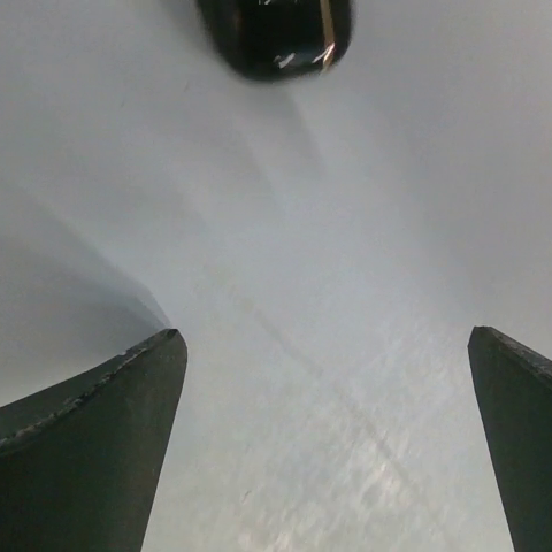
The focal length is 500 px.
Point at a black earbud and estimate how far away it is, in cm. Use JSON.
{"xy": [282, 39], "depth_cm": 13.3}
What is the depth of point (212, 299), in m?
0.155
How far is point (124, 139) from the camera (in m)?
0.133
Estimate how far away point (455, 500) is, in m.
0.247
